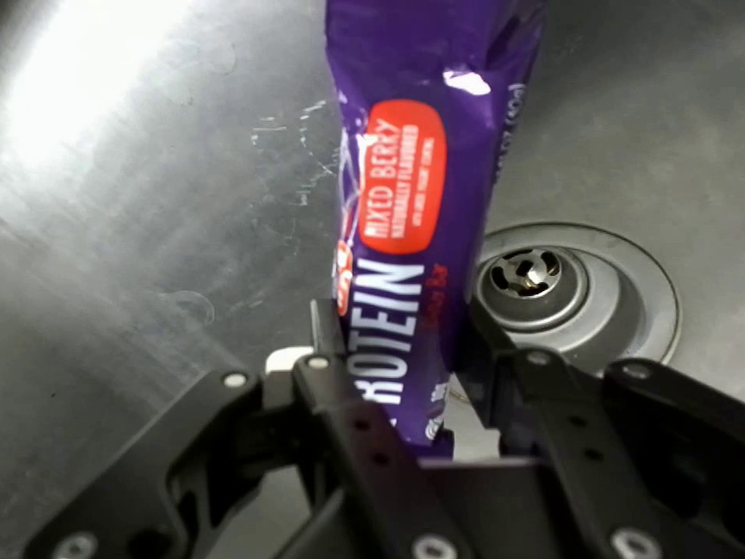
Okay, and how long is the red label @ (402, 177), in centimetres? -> Best guess, 3.5 cm.
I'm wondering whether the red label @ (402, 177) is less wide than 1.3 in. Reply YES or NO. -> YES
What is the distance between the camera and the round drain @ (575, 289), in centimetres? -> 27.7 cm from the camera.
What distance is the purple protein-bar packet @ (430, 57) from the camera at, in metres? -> It's 0.113 m away.
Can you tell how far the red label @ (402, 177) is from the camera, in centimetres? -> Approximately 12.5 cm.
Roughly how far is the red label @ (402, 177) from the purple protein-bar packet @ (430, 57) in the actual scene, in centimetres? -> My estimate is 2.5 cm.
